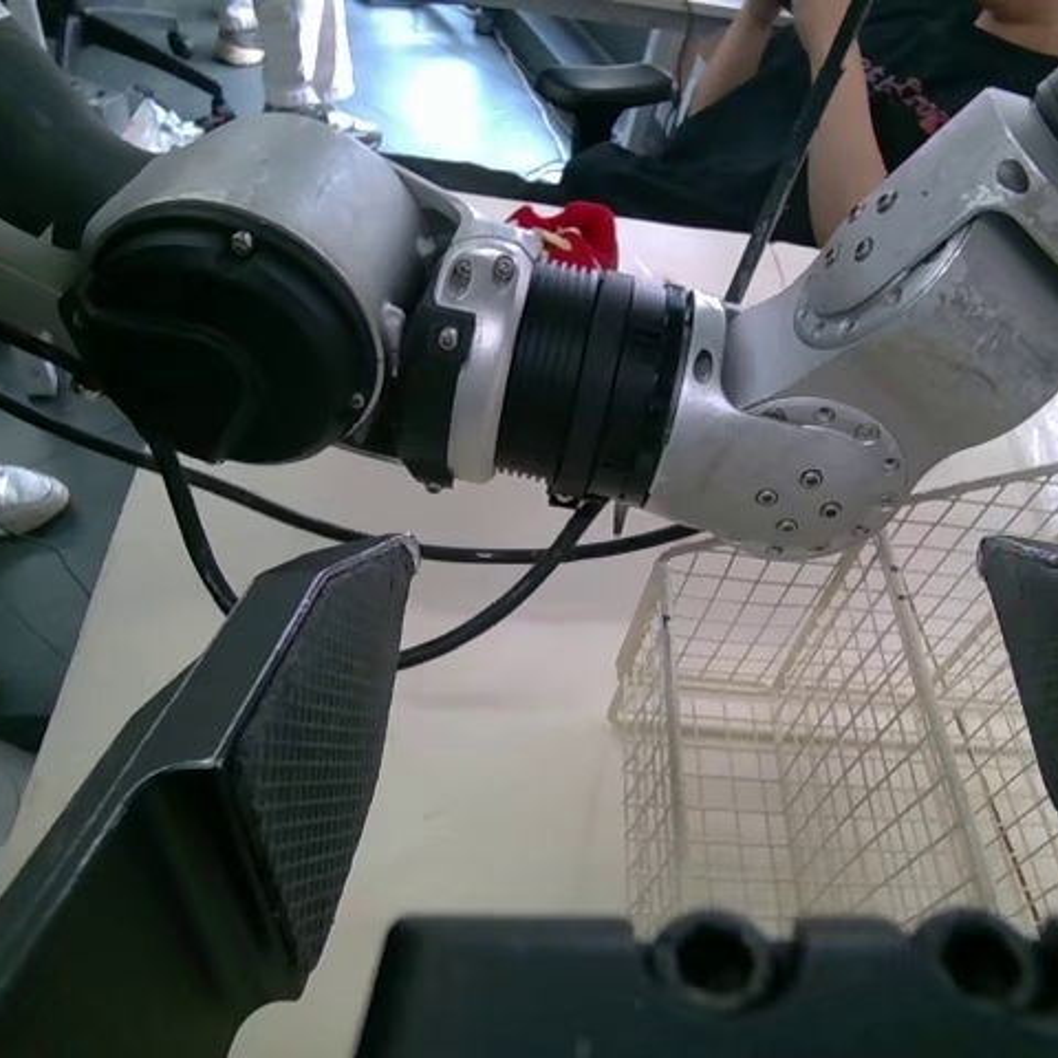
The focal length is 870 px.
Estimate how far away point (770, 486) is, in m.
0.208
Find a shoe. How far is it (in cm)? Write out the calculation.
Pixel: (9, 501)
Edge pixels: (0, 533), (7, 465)
Size in the image = √((7 − 0)² + (533 − 465)²) = 68 px
True size ≈ 9.2 cm
Depth = focal length × true size ÷ size in the image = 870 × 9.2 ÷ 68 = 117.7 cm
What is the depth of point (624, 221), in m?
0.650
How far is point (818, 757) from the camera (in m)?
0.385
